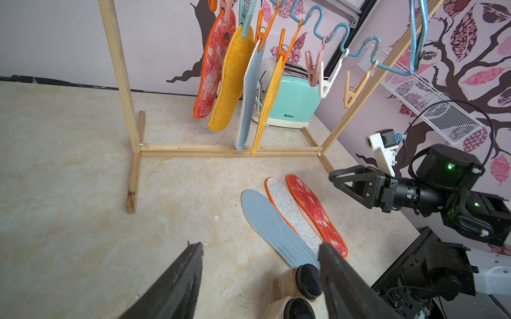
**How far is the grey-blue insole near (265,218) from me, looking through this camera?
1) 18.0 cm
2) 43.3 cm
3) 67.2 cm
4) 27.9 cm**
2) 43.3 cm

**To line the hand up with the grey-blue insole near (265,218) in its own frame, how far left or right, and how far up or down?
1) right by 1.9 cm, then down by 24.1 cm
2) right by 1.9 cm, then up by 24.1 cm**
1) right by 1.9 cm, then down by 24.1 cm

